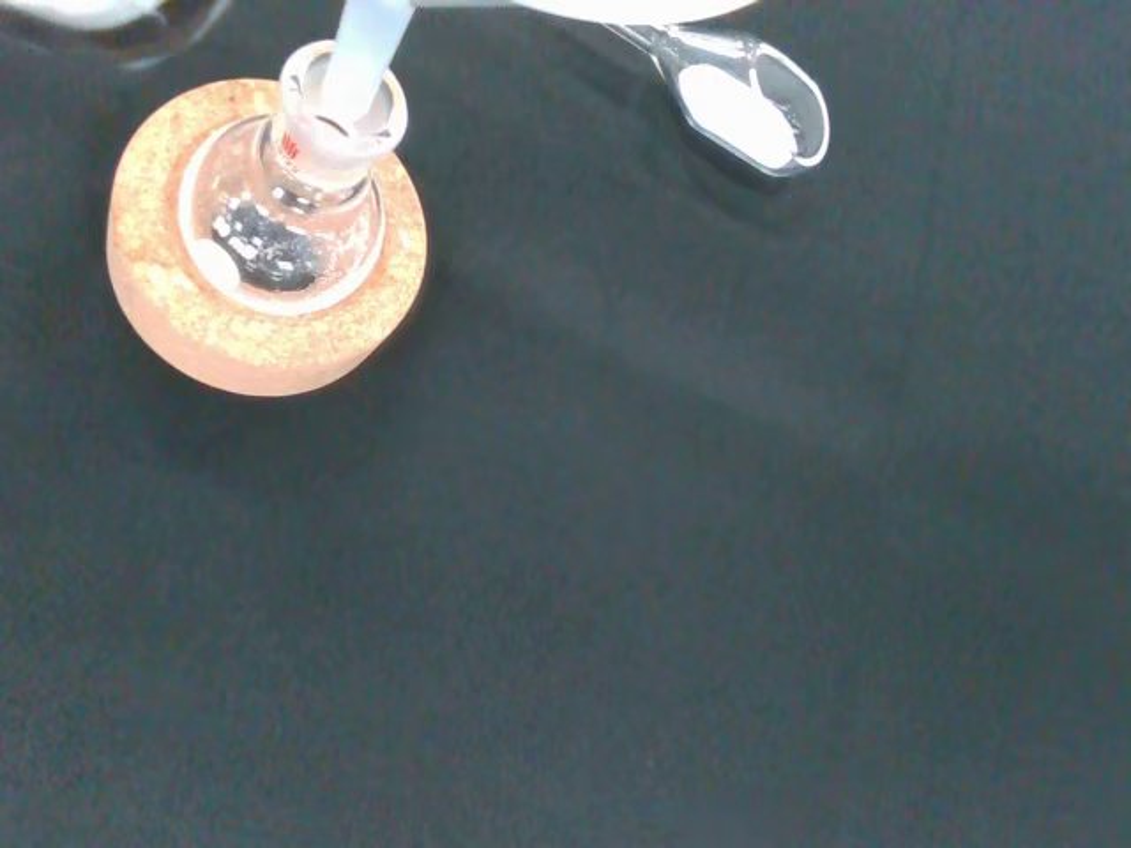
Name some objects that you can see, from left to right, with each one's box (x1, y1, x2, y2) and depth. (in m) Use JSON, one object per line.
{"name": "glass round-bottom flask", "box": [177, 41, 406, 316], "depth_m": 0.258}
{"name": "glass weighing funnel", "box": [606, 25, 829, 178], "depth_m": 0.381}

